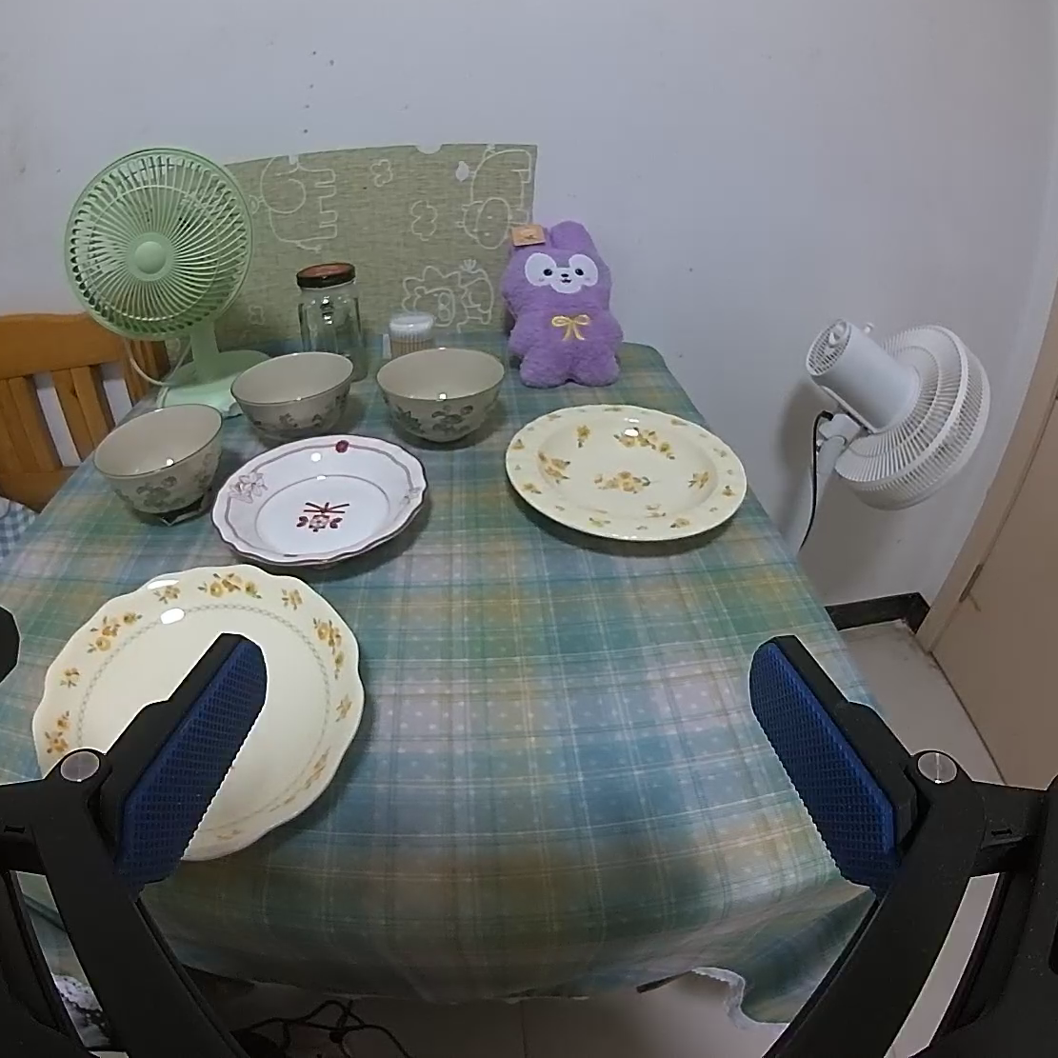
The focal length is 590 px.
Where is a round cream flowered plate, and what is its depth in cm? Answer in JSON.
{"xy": [626, 470], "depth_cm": 53.3}
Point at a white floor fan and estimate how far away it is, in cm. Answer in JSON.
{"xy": [902, 416], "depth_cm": 67.8}
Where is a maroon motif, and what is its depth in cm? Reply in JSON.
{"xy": [321, 502], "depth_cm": 48.8}
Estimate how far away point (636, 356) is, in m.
0.789
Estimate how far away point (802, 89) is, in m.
0.626
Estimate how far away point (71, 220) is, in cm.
44.4
